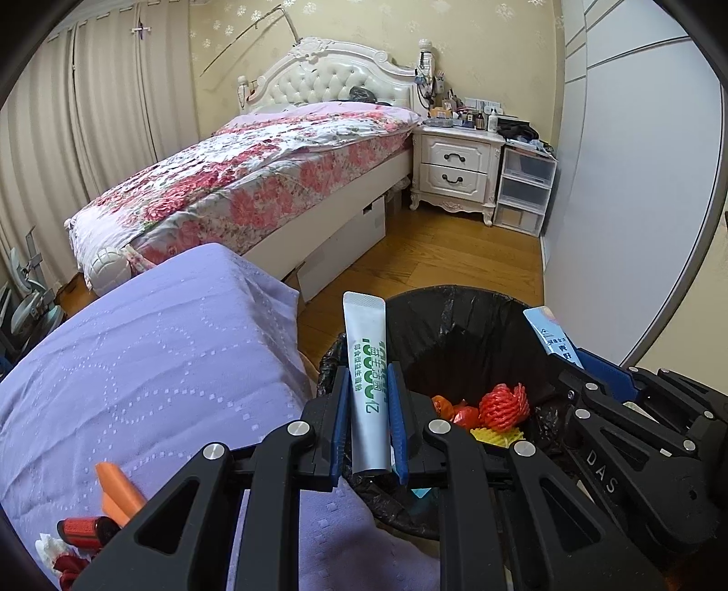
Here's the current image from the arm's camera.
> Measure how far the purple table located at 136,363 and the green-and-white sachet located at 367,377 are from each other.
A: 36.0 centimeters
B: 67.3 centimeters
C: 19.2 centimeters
C
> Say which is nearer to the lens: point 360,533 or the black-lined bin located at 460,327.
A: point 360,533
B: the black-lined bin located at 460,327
A
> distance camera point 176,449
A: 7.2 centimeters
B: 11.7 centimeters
B
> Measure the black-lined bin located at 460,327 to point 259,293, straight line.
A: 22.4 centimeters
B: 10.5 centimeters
A
